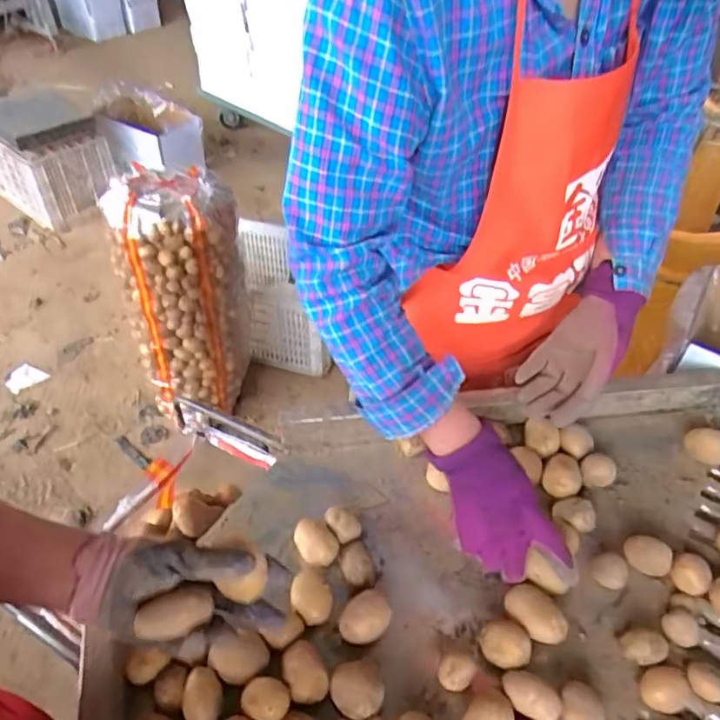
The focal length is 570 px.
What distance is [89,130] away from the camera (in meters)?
2.537

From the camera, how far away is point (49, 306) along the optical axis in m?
2.113

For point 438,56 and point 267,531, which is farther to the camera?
point 267,531

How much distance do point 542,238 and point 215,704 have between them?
53.6 cm

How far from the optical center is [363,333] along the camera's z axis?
0.532 m

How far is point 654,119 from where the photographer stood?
647 mm

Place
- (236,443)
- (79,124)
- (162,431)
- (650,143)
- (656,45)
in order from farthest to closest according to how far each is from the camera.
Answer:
(79,124) → (162,431) → (236,443) → (650,143) → (656,45)

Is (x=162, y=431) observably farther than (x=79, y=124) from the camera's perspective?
No

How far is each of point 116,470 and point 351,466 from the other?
44.02 inches

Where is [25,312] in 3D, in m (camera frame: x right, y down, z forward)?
(-1.211, -0.172, 2.073)

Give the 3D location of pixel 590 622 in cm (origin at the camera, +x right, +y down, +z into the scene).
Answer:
(22.4, 25.5, 55.7)

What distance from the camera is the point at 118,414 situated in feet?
5.699

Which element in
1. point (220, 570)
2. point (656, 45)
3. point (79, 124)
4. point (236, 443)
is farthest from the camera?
point (79, 124)

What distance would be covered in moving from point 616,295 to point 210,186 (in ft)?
3.220

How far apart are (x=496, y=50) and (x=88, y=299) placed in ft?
6.688

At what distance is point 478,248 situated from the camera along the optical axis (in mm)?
606

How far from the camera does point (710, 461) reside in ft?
2.185

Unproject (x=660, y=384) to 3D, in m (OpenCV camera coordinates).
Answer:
(0.370, 0.031, 0.705)

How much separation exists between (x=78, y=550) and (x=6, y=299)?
204.9cm

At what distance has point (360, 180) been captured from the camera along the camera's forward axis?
49.4 centimetres

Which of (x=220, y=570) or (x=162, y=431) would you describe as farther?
(x=162, y=431)

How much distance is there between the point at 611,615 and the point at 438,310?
36.1 centimetres

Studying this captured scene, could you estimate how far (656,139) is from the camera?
648 mm
